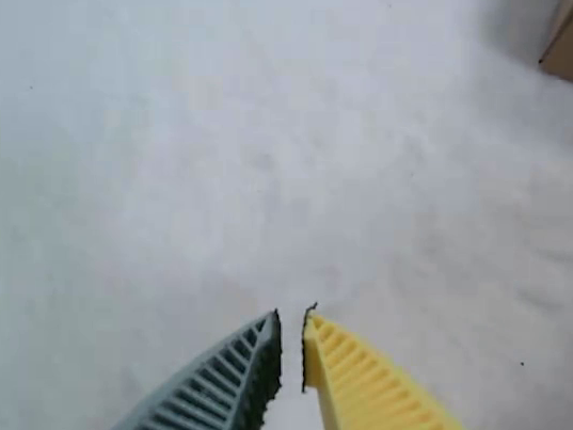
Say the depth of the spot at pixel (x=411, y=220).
Roughly 172mm.
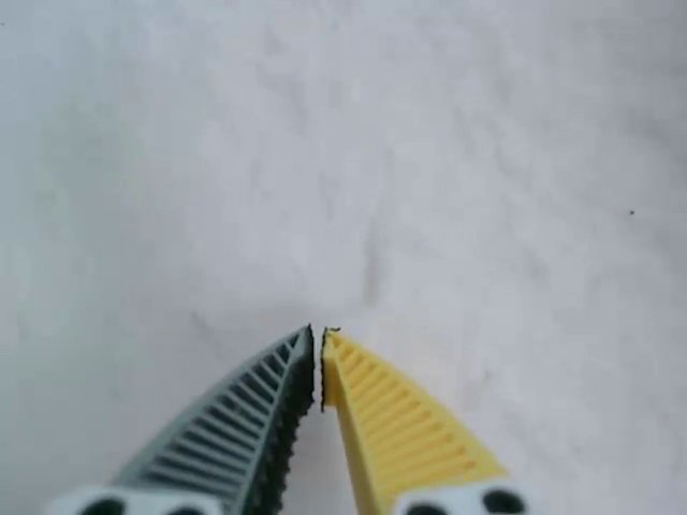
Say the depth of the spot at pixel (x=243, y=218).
Roughly 164mm.
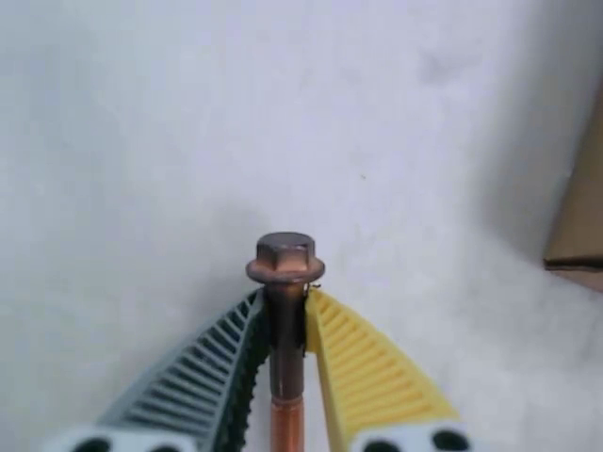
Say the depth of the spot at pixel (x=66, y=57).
Roughly 157mm.
